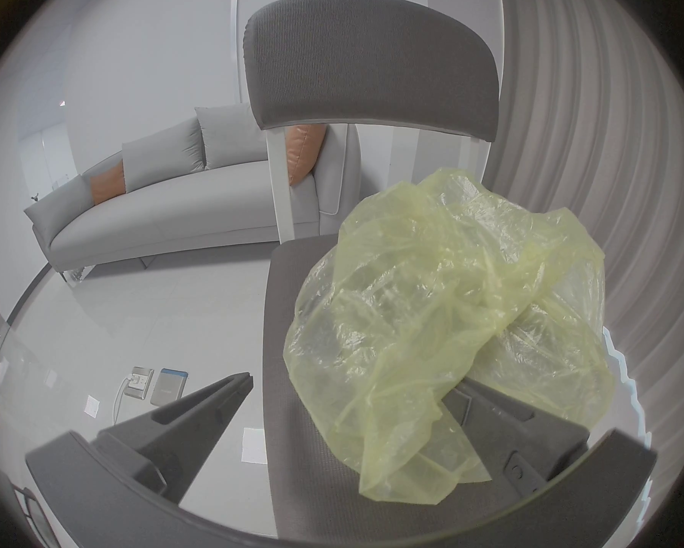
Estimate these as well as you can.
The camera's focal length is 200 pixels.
What's the z-distance of pixel <226, 350> from the camera?
A: 589 millimetres
B: 236 millimetres
C: 149 millimetres
D: 373 millimetres
A
Depth ordering question: pixel <256, 346> in front of pixel <342, 120> relative to the camera?
A: Yes
B: No
B
Determine whether pixel <312, 143> is positioned farther from the camera than pixel <299, 456>.
A: Yes
B: No
A
